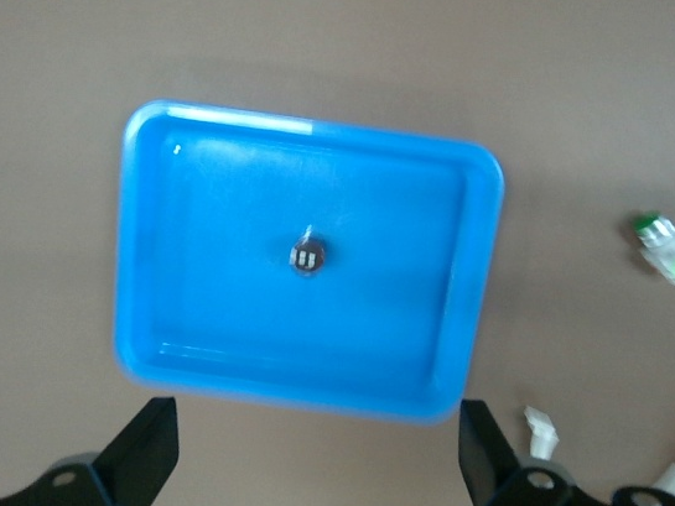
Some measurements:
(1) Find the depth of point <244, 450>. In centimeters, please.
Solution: 50.4 centimeters, roughly.
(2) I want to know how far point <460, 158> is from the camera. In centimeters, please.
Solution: 40.9 centimeters, roughly.
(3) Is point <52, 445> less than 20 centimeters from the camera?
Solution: No
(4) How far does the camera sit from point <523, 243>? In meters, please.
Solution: Close to 0.449 meters.
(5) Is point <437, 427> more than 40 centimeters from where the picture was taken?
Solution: Yes
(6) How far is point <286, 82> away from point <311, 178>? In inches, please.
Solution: ~3.5 inches
